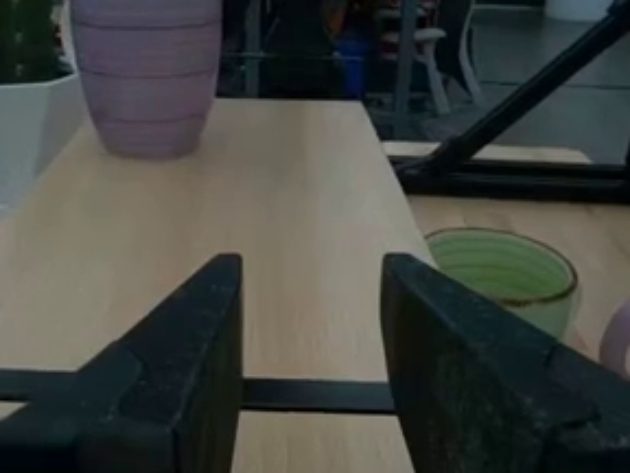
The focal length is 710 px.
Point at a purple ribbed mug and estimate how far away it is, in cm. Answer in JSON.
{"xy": [145, 58], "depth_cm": 39.5}
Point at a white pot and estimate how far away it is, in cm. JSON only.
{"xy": [16, 136], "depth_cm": 64.0}
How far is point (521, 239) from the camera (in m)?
0.42
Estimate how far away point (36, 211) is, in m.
0.33
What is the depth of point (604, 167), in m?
0.79
